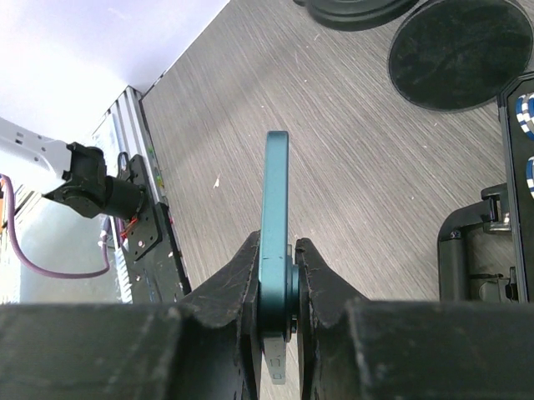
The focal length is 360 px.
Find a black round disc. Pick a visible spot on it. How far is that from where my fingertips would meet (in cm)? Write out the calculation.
Where the fingertips would meet: at (281, 242), depth: about 14.9 cm
Black round disc: at (465, 39), depth: about 29.0 cm
Ahead = object depth - fingertip depth = 29.0 - 14.9 = 14.1 cm
Right of the fingertips: about 14.6 cm
Down from the fingertips: about -14.8 cm
Distance = sqrt(ahead^2 + right^2 + down^2) = sqrt(14.1^2 + 14.6^2 + (-14.8)^2) = 25.1 cm
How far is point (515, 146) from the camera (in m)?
0.27
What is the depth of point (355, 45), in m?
0.45
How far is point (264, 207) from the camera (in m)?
0.10
